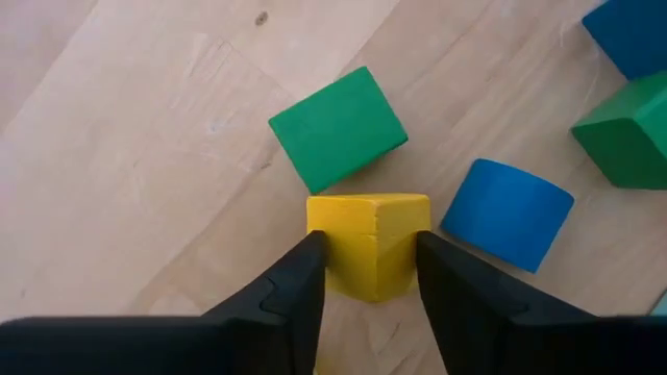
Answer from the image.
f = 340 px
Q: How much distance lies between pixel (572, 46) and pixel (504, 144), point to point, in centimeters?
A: 4.2 cm.
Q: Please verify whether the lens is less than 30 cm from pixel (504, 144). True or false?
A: True.
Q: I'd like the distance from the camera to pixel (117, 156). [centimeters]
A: 13.3 cm.
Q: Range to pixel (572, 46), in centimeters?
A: 12.0 cm.
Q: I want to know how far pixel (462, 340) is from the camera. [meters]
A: 0.072 m.
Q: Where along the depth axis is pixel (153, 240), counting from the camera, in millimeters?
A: 135 mm.
